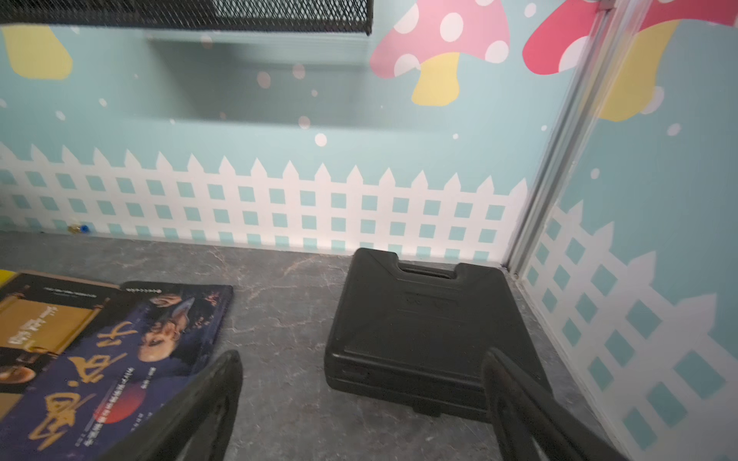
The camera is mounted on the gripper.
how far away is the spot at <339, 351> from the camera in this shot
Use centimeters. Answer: 27.4
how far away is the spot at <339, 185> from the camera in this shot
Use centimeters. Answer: 49.3
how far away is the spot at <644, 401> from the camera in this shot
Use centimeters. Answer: 29.7
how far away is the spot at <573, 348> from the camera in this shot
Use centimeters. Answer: 40.1
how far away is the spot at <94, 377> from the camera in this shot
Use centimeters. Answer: 27.9
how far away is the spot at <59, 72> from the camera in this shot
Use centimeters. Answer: 42.1
